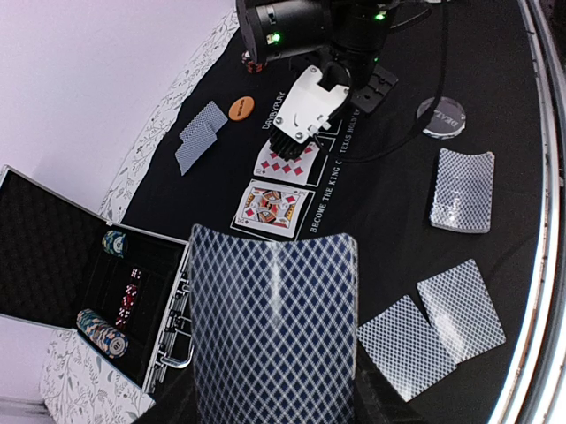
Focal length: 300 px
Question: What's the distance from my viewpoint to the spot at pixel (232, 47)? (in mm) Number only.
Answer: 592

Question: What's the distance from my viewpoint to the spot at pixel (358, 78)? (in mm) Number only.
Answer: 257

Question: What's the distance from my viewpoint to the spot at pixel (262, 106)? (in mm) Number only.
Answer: 455

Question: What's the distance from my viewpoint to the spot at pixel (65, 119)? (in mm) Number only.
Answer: 461

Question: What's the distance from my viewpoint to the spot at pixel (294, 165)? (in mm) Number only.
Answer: 371

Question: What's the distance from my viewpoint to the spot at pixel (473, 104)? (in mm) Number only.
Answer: 300

